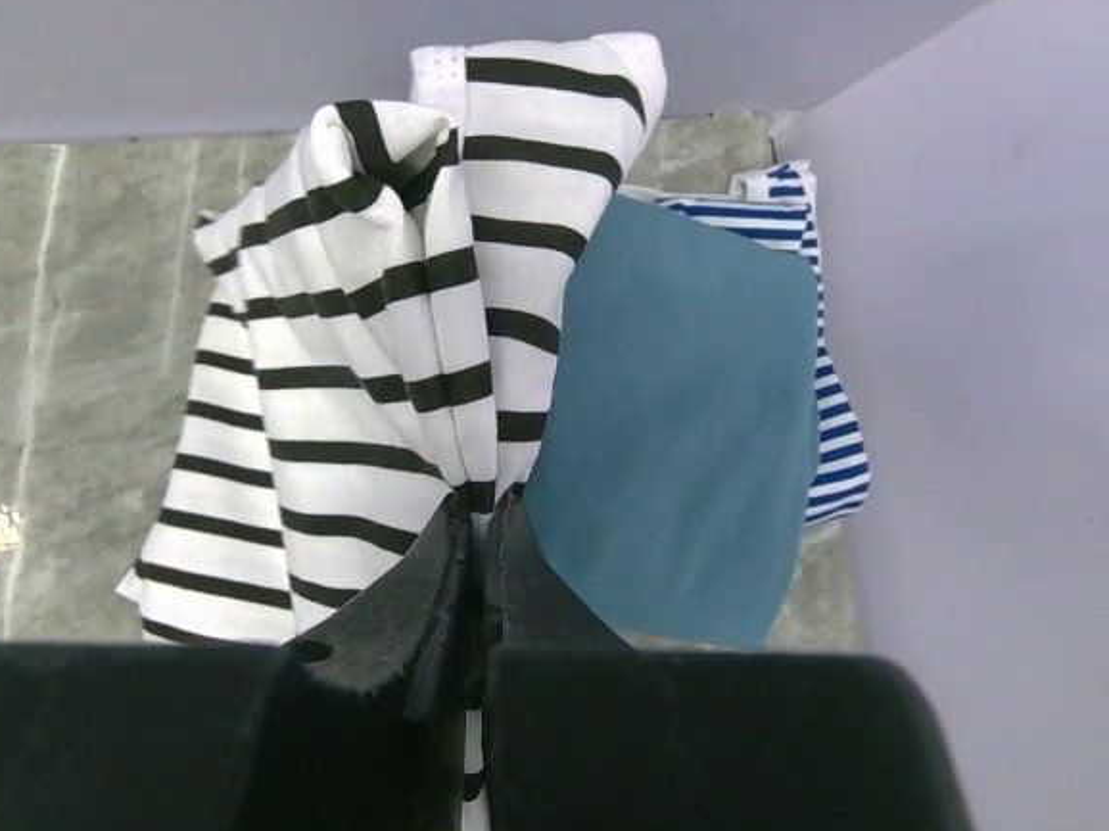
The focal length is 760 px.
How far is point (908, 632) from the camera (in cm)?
39.7
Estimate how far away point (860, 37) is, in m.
0.328
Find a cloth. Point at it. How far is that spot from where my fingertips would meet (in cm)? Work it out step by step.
Where the fingertips would meet: at (483, 510), depth: about 14.9 cm
Cloth: at (668, 486), depth: about 29.9 cm
Ahead = object depth - fingertip depth = 29.9 - 14.9 = 15.0 cm
Right of the fingertips: about 6.8 cm
Down from the fingertips: about 0.9 cm
Distance = sqrt(ahead^2 + right^2 + down^2) = sqrt(15.0^2 + 6.8^2 + 0.9^2) = 16.5 cm
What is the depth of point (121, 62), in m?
0.238
